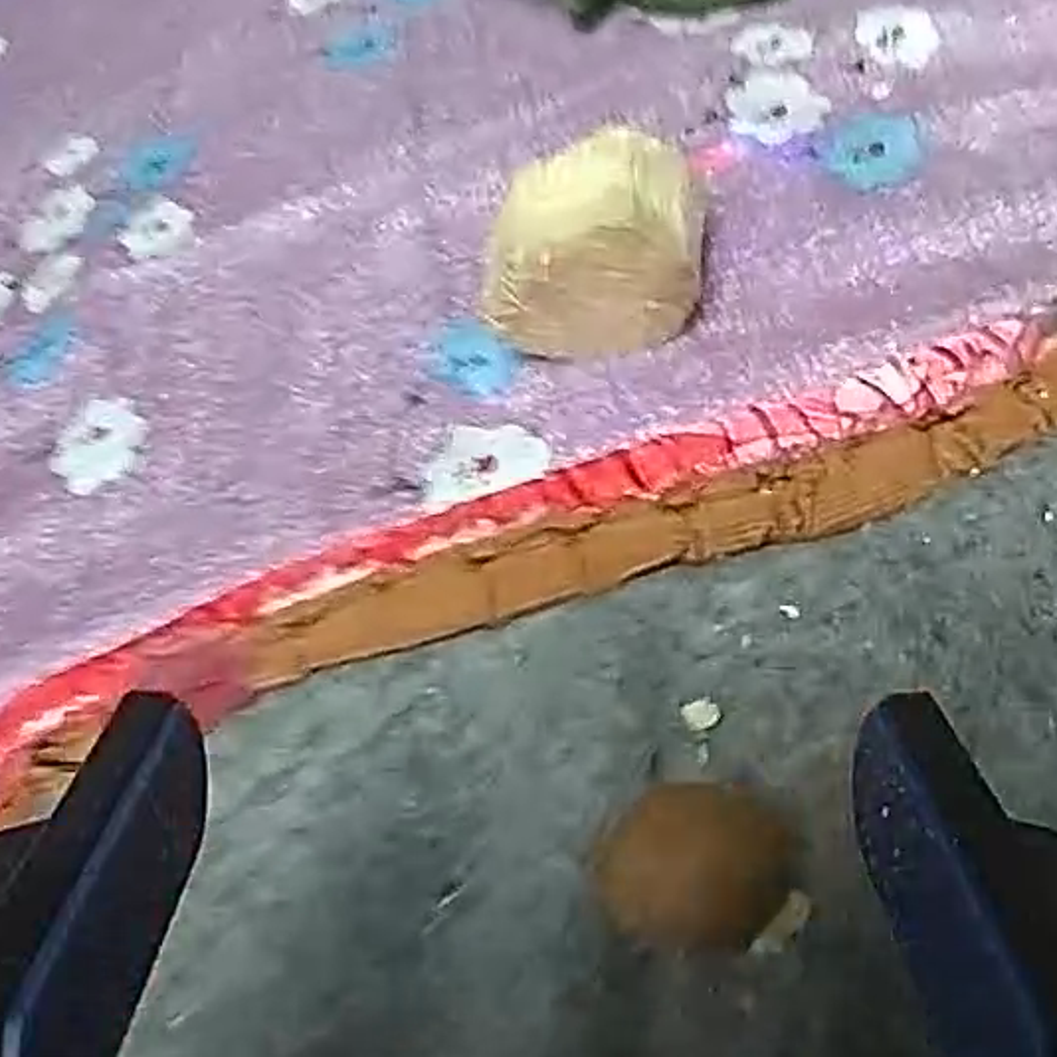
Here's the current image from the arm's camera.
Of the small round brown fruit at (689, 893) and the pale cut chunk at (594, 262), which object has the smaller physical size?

small round brown fruit

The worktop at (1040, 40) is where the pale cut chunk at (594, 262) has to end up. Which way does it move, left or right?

right

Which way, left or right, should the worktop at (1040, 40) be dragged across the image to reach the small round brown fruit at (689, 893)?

left

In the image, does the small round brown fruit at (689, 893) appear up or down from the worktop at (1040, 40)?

down

